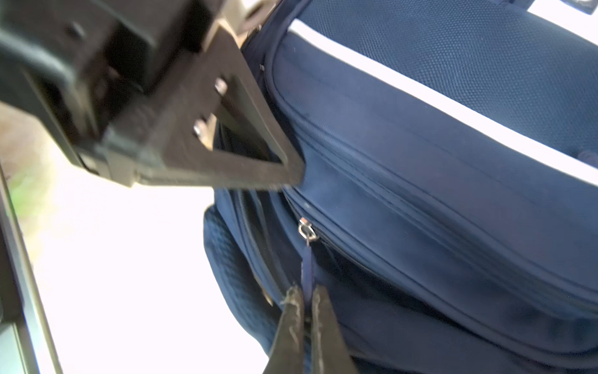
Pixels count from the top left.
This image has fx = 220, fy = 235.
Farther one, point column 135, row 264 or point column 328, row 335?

point column 135, row 264

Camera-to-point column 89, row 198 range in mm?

201 mm

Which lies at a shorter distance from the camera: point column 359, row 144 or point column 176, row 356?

point column 359, row 144

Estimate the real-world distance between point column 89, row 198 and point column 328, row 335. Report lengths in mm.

240 mm

